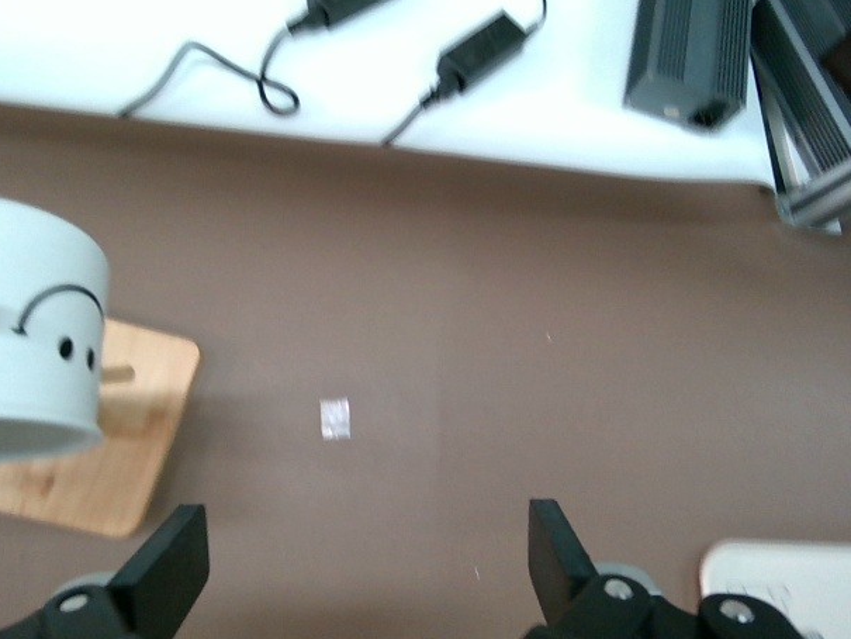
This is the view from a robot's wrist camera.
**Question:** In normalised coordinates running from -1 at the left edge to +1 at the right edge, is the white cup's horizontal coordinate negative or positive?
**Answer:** negative

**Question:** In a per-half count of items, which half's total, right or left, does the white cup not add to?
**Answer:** right

